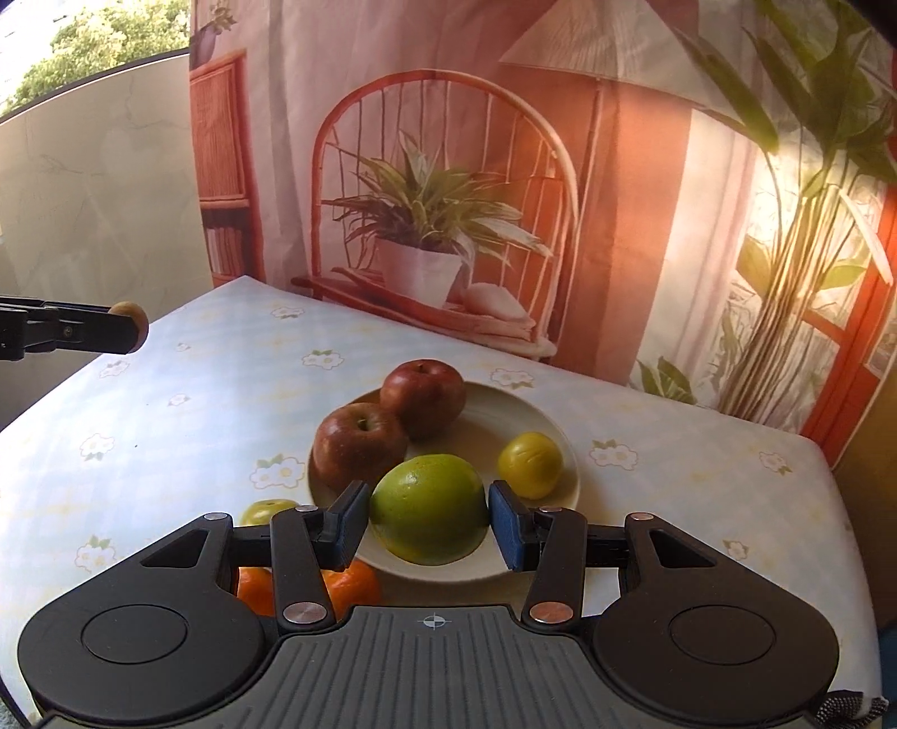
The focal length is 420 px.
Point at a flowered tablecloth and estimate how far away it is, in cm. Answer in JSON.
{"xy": [196, 392], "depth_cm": 39.7}
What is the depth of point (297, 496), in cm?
30.1
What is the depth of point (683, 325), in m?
0.465
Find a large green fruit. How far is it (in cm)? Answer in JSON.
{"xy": [428, 507], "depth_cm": 12.1}
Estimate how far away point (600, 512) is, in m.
0.293
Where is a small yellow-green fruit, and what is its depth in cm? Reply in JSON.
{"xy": [530, 462], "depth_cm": 28.0}
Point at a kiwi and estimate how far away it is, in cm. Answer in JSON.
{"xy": [141, 325], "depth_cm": 17.0}
